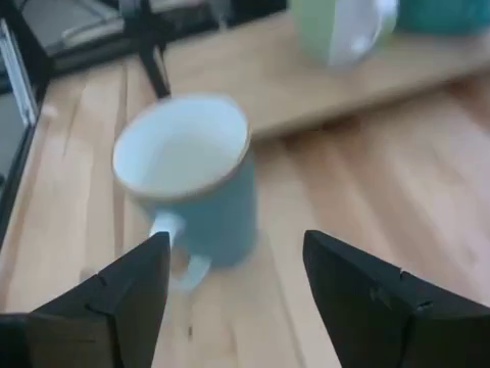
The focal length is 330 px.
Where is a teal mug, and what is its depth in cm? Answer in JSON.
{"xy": [182, 156], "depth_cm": 20.4}
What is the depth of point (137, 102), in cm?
46.0
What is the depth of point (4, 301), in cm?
31.1
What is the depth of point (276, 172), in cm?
33.0
